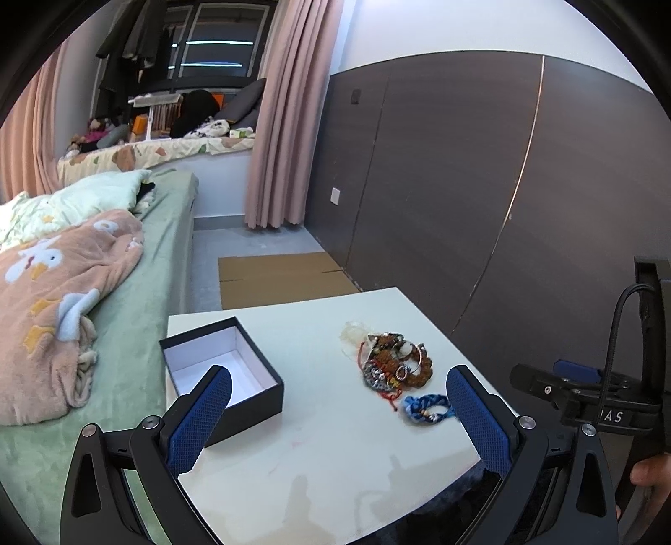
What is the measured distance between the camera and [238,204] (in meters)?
1.651

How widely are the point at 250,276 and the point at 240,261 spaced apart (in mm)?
166

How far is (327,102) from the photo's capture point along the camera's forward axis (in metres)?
1.397

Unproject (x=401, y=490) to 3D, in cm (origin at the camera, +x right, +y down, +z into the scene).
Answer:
(6.7, 20.9, 20.5)

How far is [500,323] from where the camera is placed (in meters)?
0.653

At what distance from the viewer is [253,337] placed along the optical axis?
0.356 metres

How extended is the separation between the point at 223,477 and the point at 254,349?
14.7 centimetres

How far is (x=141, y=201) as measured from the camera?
663 millimetres

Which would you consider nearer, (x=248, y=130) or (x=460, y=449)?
(x=460, y=449)

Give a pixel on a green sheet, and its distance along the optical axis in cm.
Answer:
(138,327), 31.2 cm

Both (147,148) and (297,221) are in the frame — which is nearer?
(147,148)

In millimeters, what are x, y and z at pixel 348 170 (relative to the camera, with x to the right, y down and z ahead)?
(60, -656, 1296)

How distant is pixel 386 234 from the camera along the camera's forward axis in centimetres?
109.1

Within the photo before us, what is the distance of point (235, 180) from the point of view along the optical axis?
5.027ft

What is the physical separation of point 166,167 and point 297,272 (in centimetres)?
111.8

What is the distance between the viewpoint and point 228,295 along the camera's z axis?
43.57 inches

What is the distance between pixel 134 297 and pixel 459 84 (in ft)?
3.600

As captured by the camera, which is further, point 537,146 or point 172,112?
point 172,112
